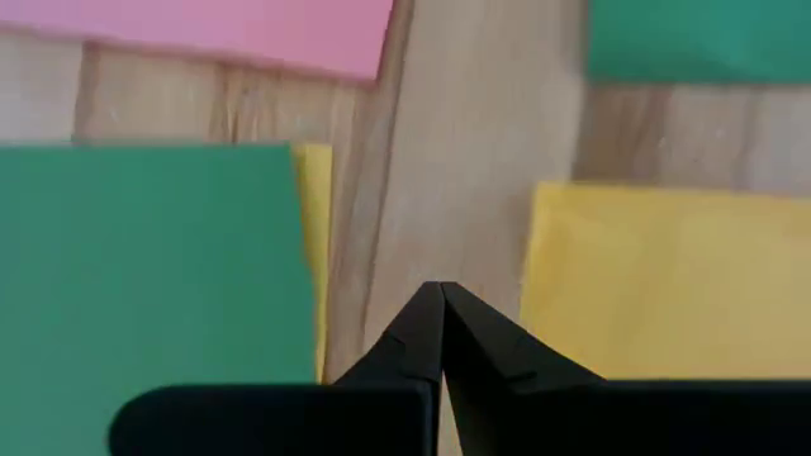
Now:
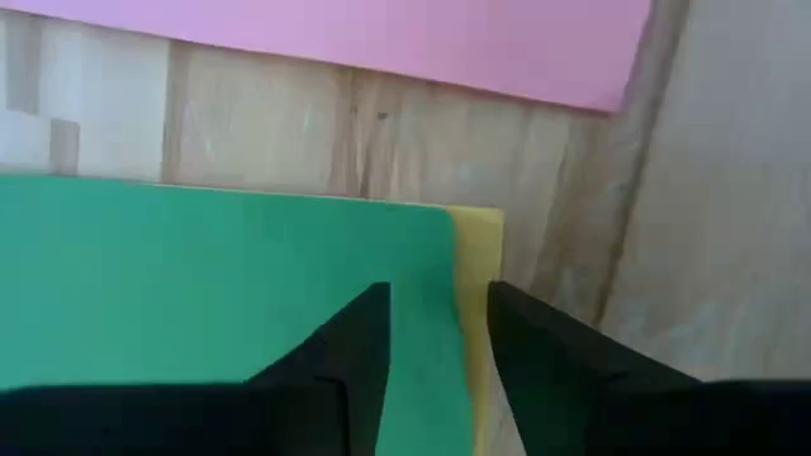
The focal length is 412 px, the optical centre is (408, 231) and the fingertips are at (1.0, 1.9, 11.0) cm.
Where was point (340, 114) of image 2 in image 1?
[216, 92]
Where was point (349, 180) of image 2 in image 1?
[222, 134]
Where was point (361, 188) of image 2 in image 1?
[232, 139]
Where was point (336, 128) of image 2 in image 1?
[213, 101]
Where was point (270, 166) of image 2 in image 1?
[163, 127]
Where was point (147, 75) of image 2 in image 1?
[61, 68]
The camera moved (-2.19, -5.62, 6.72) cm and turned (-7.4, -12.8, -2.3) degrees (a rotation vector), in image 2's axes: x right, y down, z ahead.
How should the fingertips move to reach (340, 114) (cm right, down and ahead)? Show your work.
Match in image 1: (216, 92)
Lens distortion: small
Without the rotation = (216, 92) rotated by (7.4, 12.8, 2.3) degrees = (319, 37)
Shift in y = 37 − 114 = -77 px
Pixels from centre = 37 − 231 = -194 px
Depth = (focal length × move down − pixels from centre × move ahead) / shift = (412 × (-5.62) − (-194) × 6.72) / (-77) = (-2315.44 − (-1303.68)) / (-77) = -1011.76 / (-77) = 13.1 cm
Right of the camera = (x − centre x) × depth / focal length = (340 − 408) × 13.1 / 412 = -2.2 cm
Down from the camera = (y − centre y) × depth / focal length = (114 − 231) × 13.1 / 412 = -3.7 cm
Offset = (right, down, depth) − fingertips = (-2.2, -3.7, 13.1) − (1.0, 1.9, 11.0) = (-3.2, -5.6, 2.1) cm
Between the fingers? no
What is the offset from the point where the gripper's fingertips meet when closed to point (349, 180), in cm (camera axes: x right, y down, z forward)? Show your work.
Match in image 1: (222, 134)
Lens distortion: small
Without the rotation = (222, 134) rotated by (7.4, 12.8, 2.3) degrees = (324, 79)
Shift in y = 79 − 180 = -101 px
Pixels from centre = 79 − 231 = -152 px
Depth = (focal length × move down − pixels from centre × move ahead) / shift = (412 × (-5.62) − (-152) × 6.72) / (-101) = (-2315.44 − (-1021.44)) / (-101) = -1294 / (-101) = 12.8 cm
Right of the camera = (x − centre x) × depth / focal length = (349 − 408) × 12.8 / 412 = -1.8 cm
Down from the camera = (y − centre y) × depth / focal length = (180 − 231) × 12.8 / 412 = -1.6 cm
Offset = (right, down, depth) − fingertips = (-1.8, -1.6, 12.8) − (1.0, 1.9, 11.0) = (-2.8, -3.5, 1.8) cm
Between the fingers? no
